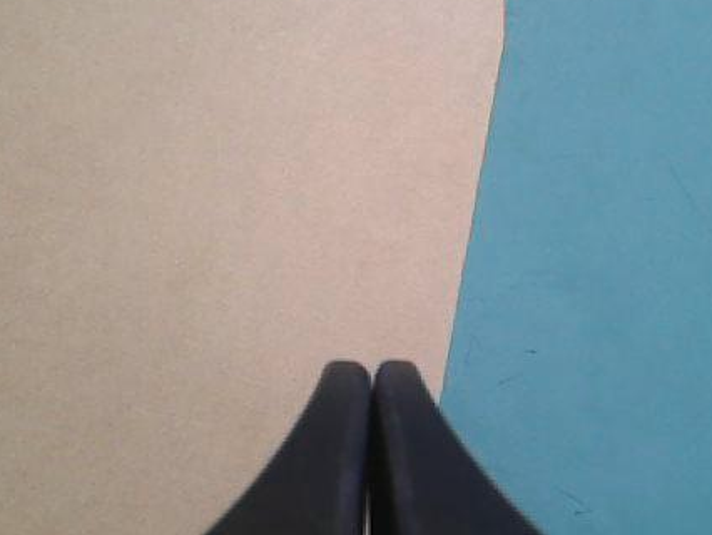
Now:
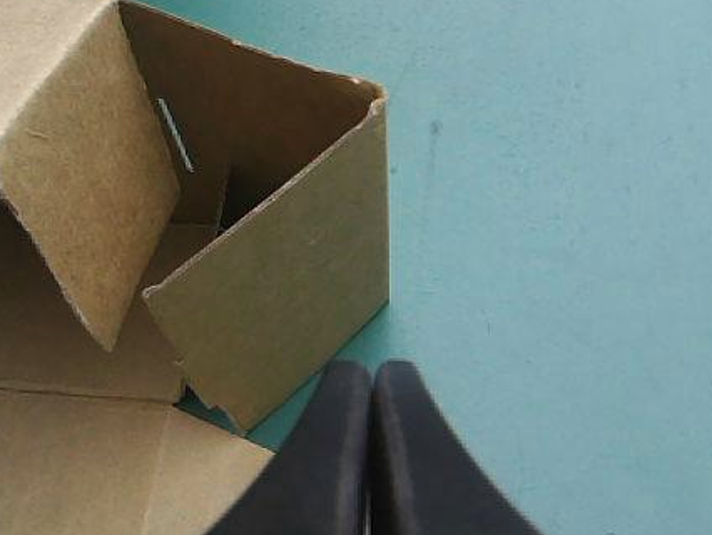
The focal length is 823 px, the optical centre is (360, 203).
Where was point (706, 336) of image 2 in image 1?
[655, 155]
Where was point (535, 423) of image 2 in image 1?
[463, 236]
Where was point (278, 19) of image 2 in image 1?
out of view
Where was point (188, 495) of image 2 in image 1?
[69, 291]
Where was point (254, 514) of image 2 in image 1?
on the gripper
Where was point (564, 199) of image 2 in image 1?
out of view
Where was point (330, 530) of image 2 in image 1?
on the gripper
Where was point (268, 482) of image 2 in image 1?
on the gripper
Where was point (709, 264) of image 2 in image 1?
[669, 78]
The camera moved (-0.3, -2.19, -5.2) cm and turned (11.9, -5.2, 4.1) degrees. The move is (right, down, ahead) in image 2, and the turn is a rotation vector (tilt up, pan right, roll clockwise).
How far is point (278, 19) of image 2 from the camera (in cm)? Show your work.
Match in image 1: out of view, so can't triangulate
Depth ≈ 51.7 cm
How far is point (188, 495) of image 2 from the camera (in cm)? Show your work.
Match in image 1: (69, 291)
Lens distortion: small
Corrected for the turn = (69, 291) rotated by (-11.9, 5.2, -4.1) degrees = (153, 484)
Shift in x = 153 - 188 = -35 px
Pixels from centre = 153 - 360 = -207 px
Depth = (focal length * move right - pixels from centre * move ahead) / shift = (823 * (-0.3) - (-207) * (-5.2)) / (-35) = (-246.9 - 1076.4) / (-35) = -1323.3 / (-35) = 37.8 cm
